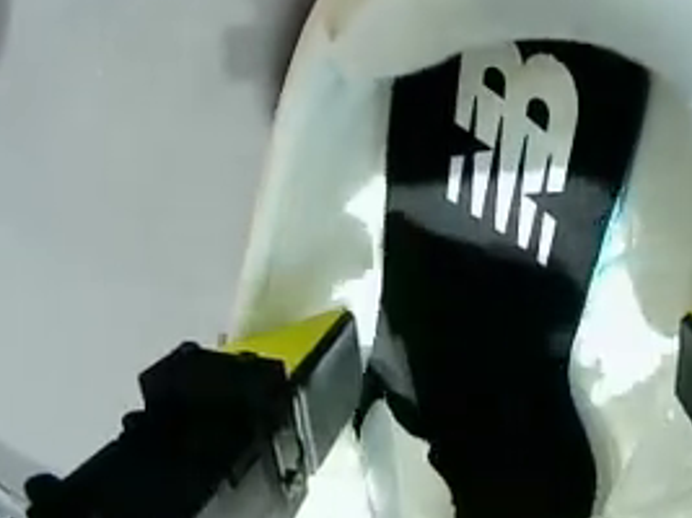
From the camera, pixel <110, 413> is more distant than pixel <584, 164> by 155 mm.
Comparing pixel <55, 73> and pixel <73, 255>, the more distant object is pixel <73, 255>.
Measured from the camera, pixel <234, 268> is 206 mm away.
